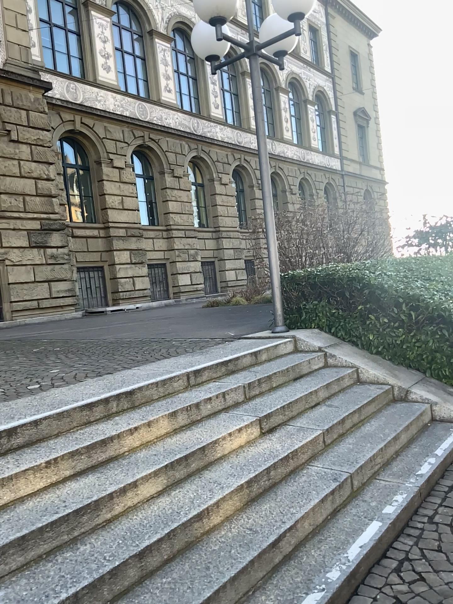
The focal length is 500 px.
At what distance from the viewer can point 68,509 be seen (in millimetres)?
2369

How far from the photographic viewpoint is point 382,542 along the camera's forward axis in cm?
271

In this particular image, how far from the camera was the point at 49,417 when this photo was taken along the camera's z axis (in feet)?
10.1

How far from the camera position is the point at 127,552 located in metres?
2.22

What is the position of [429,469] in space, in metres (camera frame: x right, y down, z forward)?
(1.40, 1.20, 3.44)

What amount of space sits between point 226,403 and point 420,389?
6.66ft

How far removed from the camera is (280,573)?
2.44 metres

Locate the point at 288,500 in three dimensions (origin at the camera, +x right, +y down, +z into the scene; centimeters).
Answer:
(36, 118, 288)

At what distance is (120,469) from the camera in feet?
9.09

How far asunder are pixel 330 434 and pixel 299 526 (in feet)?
3.73

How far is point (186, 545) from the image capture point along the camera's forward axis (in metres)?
2.44

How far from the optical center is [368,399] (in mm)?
4363

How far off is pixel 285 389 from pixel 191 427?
1125 millimetres

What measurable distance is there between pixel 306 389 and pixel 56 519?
249cm

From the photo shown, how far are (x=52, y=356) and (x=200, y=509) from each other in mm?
2938

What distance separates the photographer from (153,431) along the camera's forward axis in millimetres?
3229

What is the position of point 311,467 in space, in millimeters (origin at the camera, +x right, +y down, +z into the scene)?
(563, 1125, 3285)
